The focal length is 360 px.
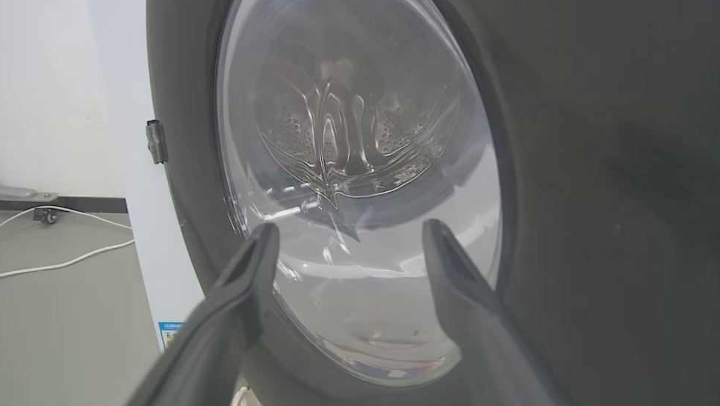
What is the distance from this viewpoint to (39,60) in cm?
86.3

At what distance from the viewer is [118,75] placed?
0.386 metres

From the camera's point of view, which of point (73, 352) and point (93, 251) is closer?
point (73, 352)

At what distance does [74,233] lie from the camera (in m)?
0.982

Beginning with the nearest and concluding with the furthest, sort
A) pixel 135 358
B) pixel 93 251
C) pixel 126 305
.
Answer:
pixel 135 358, pixel 126 305, pixel 93 251

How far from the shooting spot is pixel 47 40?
843 mm

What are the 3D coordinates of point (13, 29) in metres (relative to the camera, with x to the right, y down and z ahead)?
(-0.815, -0.409, 0.823)

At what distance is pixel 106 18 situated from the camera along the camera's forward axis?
36.2 cm

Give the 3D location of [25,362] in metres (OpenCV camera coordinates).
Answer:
(-0.606, 0.289, 0.632)

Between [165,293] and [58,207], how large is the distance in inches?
30.96

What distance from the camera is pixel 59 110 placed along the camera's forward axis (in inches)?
36.45

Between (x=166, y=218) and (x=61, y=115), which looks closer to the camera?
(x=166, y=218)

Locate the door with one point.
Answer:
(606,172)

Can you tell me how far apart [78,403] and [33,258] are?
19.59 inches

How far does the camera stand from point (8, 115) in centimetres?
91.8

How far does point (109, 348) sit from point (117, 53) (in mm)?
568

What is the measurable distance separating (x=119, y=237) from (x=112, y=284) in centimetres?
20.6

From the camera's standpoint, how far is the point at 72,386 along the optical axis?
60.1cm
